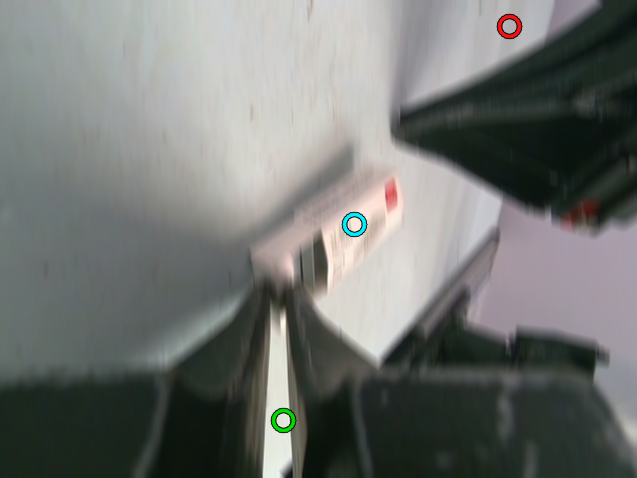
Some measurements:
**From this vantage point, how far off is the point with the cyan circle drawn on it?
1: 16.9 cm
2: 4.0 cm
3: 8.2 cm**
1

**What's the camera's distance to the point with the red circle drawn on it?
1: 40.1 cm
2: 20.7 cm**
1

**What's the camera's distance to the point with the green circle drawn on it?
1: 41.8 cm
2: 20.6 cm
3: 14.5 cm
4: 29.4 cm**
2

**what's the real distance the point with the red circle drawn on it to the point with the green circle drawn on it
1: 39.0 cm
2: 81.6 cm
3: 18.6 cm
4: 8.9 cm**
1

